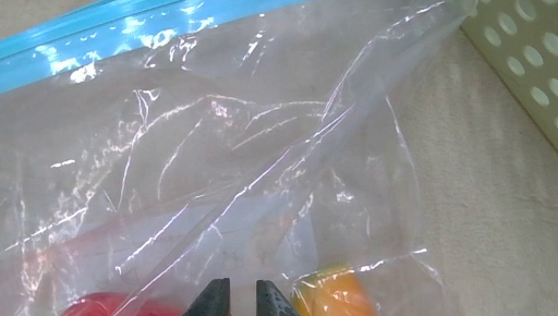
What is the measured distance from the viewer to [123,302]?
0.667 ft

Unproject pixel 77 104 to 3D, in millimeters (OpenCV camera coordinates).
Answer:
(-97, -26, 222)

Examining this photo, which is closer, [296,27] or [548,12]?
[548,12]

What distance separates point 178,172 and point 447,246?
0.412 ft

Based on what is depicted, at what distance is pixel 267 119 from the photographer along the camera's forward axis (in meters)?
0.221

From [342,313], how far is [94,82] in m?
0.153

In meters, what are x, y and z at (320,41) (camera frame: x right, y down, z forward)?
(0.019, -0.053, 0.219)

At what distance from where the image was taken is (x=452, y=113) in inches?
8.42

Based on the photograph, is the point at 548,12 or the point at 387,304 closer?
the point at 548,12

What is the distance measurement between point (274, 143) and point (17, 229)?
0.436 ft

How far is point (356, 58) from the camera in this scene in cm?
22.1

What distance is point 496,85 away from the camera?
0.213 meters

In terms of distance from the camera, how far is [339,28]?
0.217m

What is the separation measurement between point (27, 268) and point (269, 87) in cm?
14.7

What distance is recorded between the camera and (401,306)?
21.0 cm

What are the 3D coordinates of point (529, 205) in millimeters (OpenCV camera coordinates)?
(108, 21, 210)

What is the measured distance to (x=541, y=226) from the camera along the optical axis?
209mm

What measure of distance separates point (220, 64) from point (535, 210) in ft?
0.503

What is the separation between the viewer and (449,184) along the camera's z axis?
0.212m

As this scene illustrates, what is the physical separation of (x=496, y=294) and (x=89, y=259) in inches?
7.28
